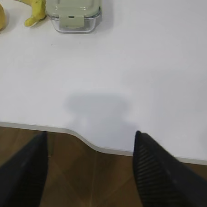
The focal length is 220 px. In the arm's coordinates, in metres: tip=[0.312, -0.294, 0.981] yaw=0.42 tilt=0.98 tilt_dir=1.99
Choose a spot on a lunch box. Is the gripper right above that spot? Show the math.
Lunch box: pixel (74, 17)
Going straight down, the gripper lands at: (87, 202)
Offset right in the picture ≈ -0.022 m
Offset up in the picture ≈ 0.309 m
Picture right, in the arm's axes = (cos(yaw), sin(yaw)) = (cos(0.42), sin(0.42)) = (0.913, 0.408)
Picture up, in the arm's axes = (-sin(yaw), cos(yaw)) = (-0.408, 0.913)
Move = offset right × picture right + offset up × picture up = -0.022 × (0.913, 0.408) + 0.309 × (-0.408, 0.913) = (-0.146, 0.273) m
Goal = tip + move = (0.312, -0.294) + (-0.146, 0.273) = (0.166, -0.021) m
Distance to move = √((-0.146)² + 0.273²) = 0.310 m
Lined up (within 0.02 m)? 0.310 ≥ 0.02, so no
